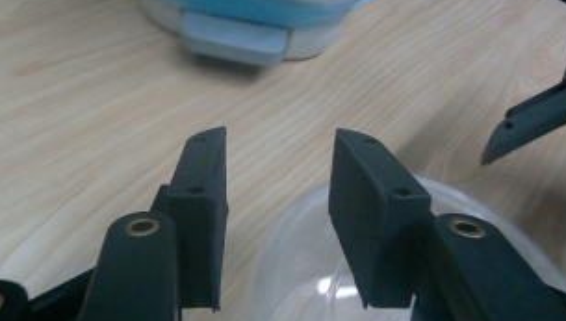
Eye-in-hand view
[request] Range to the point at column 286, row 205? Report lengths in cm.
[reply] 22 cm.
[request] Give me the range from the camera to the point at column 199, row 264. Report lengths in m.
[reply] 0.08 m.
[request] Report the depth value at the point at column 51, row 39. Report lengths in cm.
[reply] 24 cm.
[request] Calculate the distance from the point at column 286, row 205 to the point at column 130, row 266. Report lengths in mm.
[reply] 164 mm.
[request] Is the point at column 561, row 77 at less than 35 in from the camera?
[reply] Yep.
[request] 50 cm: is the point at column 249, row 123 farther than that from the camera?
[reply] Nope.
